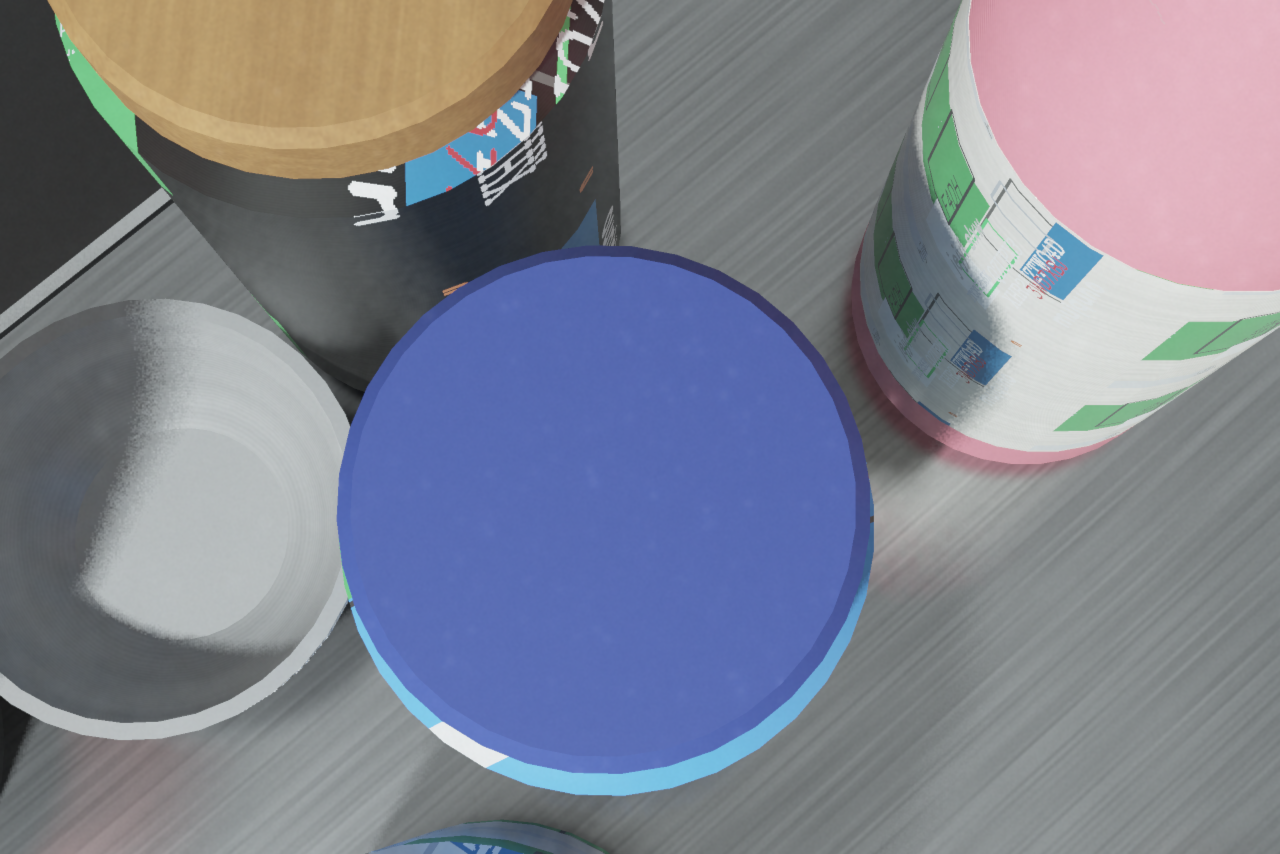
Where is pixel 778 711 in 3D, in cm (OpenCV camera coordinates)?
(1.8, 3.6, 22.2)

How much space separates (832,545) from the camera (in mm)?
208

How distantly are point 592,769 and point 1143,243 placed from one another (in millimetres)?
93

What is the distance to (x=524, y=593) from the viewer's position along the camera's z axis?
207 millimetres

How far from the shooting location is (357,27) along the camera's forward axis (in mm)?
213

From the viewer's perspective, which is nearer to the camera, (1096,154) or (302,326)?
(1096,154)

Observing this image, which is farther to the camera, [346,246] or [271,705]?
[271,705]

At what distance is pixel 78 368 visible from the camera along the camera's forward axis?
0.337m

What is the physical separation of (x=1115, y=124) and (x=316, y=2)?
9.7 centimetres

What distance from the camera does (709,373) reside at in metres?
0.212

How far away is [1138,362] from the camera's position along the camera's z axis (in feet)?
0.860

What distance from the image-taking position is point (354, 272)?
0.837ft

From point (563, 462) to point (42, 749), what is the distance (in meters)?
0.180

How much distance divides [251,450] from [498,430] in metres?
0.151

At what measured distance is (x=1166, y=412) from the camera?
0.354 metres

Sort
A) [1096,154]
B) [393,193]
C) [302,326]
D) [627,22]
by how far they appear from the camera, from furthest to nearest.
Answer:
[627,22] > [302,326] > [393,193] > [1096,154]

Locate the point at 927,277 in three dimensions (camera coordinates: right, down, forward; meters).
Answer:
(0.047, -0.024, 0.285)

